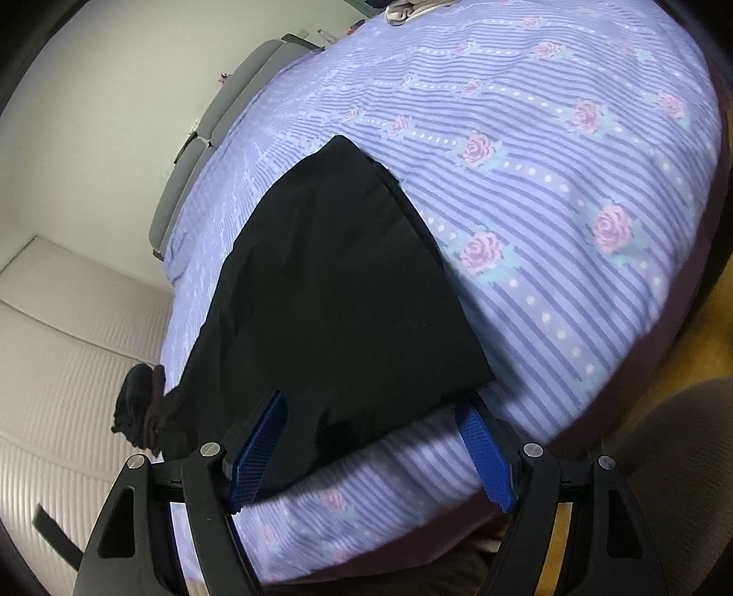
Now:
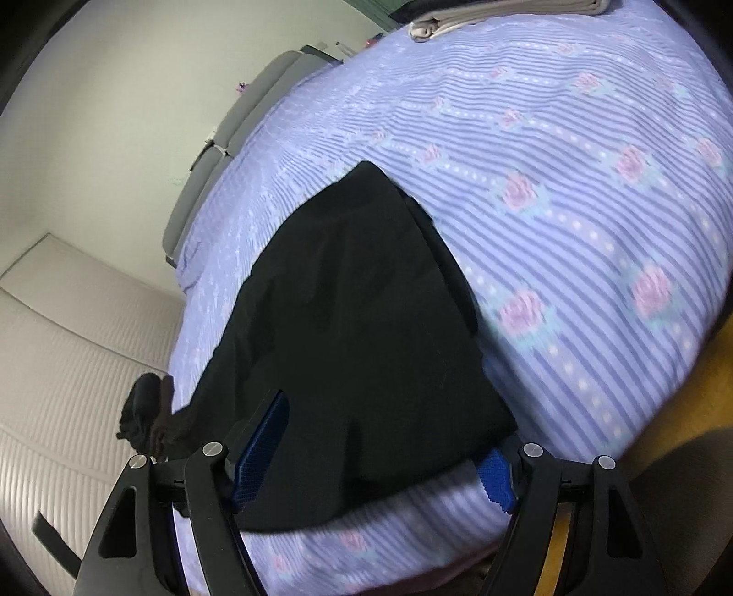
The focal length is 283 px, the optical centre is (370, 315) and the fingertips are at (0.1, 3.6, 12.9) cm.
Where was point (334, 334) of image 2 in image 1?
[307, 290]
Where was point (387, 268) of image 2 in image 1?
[355, 225]
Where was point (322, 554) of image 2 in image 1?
[306, 518]
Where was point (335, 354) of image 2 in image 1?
[308, 308]
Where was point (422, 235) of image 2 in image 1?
[390, 194]
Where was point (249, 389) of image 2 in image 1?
[232, 359]
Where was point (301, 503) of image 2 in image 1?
[281, 462]
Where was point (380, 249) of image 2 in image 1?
[348, 209]
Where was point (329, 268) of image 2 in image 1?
[302, 231]
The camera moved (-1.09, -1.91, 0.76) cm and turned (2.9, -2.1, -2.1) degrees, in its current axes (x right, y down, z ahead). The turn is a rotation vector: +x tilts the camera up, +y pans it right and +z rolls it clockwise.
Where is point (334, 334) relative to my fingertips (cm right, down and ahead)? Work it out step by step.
Match in image 1: (307, 290)
Lens distortion: small
Without the rotation = (307, 290) rotated by (-2.9, 2.1, 2.1) degrees = (319, 302)
Shift in y = 302 - 334 = -32 px
Pixels from centre = 302 - 315 = -13 px
Depth = (focal length × move down - pixels from centre × move ahead) / shift = (283 × (-1.91) - (-13) × 0.76) / (-32) = (-540.53 - (-9.88)) / (-32) = -530.65 / (-32) = 16.6 cm
Right of the camera = (x - centre x) × depth / focal length = (334 - 370) × 16.6 / 283 = -2.1 cm
Down from the camera = (y - centre y) × depth / focal length = (334 - 315) × 16.6 / 283 = 1.1 cm
Offset = (right, down, depth) - fingertips = (-2.1, 1.1, 16.6) - (0.1, 3.6, 12.9) = (-2.2, -2.5, 3.7) cm
If I closed now, would that point be between the fingertips? no
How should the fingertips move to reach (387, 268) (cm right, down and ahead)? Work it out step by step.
Match in image 1: (355, 225)
Lens distortion: too large to triangulate
Estimated depth ≈ 15.8 cm
Right of the camera = (x - centre x) × depth / focal length = (387 - 370) × 15.8 / 283 = 0.9 cm
Down from the camera = (y - centre y) × depth / focal length = (268 - 315) × 15.8 / 283 = -2.6 cm
Offset = (right, down, depth) - fingertips = (0.9, -2.6, 15.8) - (0.1, 3.6, 12.9) = (0.8, -6.2, 2.9) cm
If I closed now, would that point be between the fingertips? no
